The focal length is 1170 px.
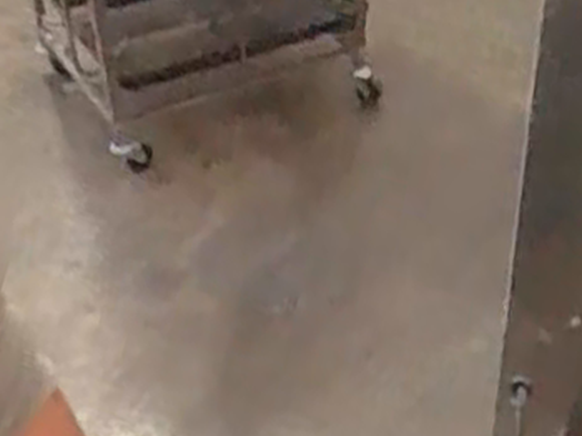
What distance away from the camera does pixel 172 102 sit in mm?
2642

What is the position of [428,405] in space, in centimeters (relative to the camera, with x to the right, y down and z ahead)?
(25.8, 35.2, 217.2)

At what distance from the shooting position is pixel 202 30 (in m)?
2.629

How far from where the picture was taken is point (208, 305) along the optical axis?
2.379 meters

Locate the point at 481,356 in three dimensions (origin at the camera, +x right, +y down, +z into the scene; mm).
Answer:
(364, 265, 2200)

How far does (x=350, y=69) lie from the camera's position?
278.4 centimetres

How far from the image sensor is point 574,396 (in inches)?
51.57

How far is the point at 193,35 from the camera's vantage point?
2.615 m

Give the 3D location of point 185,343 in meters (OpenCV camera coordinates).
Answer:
(-0.212, 0.254, 2.373)

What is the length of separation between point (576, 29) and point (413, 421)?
1.217 meters

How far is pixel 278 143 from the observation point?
8.676 feet

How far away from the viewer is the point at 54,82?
2801 millimetres

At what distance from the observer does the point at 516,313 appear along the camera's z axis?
4.287 ft
